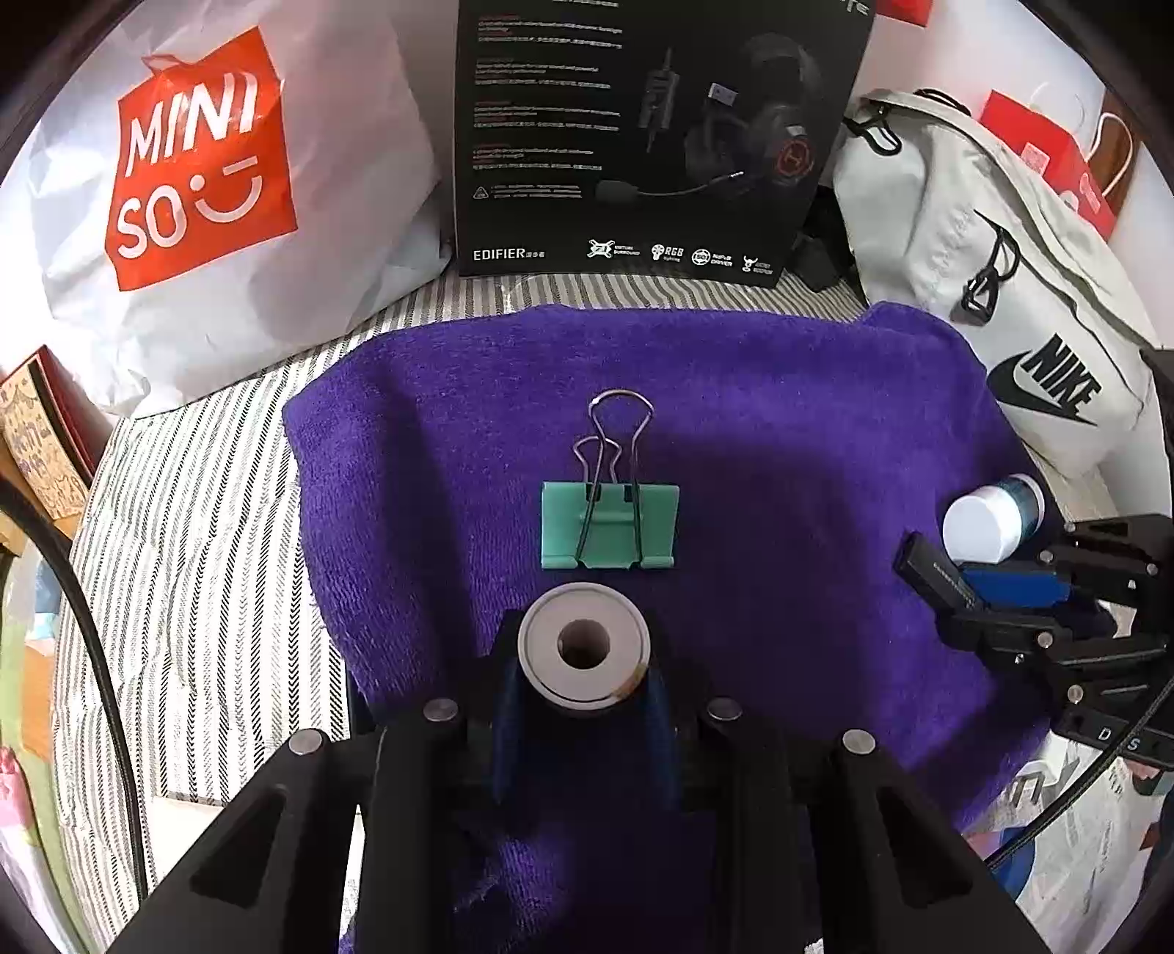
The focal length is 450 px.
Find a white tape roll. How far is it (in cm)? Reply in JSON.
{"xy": [585, 647], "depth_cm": 10.7}
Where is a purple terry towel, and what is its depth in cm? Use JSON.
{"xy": [808, 442], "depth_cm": 18.0}
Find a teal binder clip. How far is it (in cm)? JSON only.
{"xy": [596, 525], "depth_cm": 13.3}
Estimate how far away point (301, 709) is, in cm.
11.1
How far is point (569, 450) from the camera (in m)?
0.16
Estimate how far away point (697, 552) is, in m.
0.15
